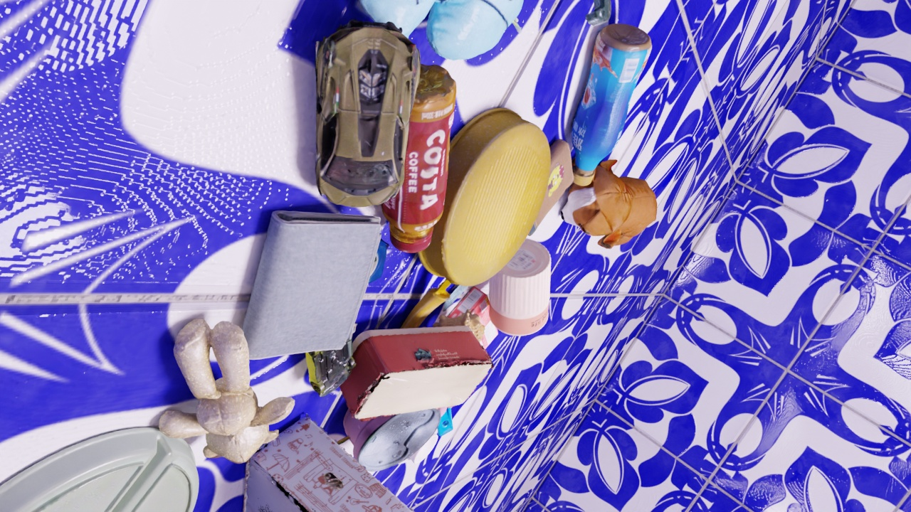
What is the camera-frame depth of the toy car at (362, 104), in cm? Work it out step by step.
Edges: (367, 22), (367, 207)
True size across the line of sight: about 13.2 cm
Size in pixels = 207 - 22 = 185 px
Focal length: about 650 px
Distance = focal length * true size / size in pixels = 650 * 13.2 / 185 = 46.4 cm
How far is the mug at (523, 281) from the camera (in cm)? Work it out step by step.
Edges: (525, 239), (521, 336)
True size across the line of sight: about 12.9 cm
Size in pixels = sqrt((525 - 521)^2 + (336 - 239)^2) = 97 px
Distance = focal length * true size / size in pixels = 650 * 12.9 / 97 = 86.4 cm
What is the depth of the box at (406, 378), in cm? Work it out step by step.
Edges: (340, 387), (491, 364)
True size across the line of sight: about 17.2 cm
Size in pixels = sqrt((491 - 340)^2 + (387 - 364)^2) = 153 px
Distance = focal length * true size / size in pixels = 650 * 17.2 / 153 = 73.1 cm
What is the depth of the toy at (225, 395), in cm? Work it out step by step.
Edges: (174, 340), (293, 406)
True size across the line of sight: about 11.0 cm
Size in pixels = sqrt((293 - 174)^2 + (406 - 340)^2) = 136 px
Distance = focal length * true size / size in pixels = 650 * 11.0 / 136 = 52.6 cm
